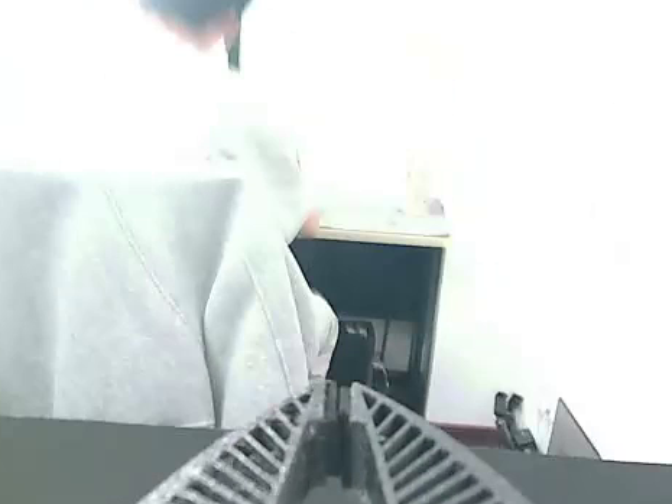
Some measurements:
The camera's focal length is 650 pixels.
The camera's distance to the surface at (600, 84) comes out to one hundred sixty-one centimetres.
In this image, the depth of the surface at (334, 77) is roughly one hundred sixty-seven centimetres.
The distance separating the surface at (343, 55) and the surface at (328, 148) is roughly twenty-three centimetres.
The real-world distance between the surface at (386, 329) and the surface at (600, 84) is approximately eighty-two centimetres.
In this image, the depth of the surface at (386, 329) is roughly one hundred seventy-one centimetres.
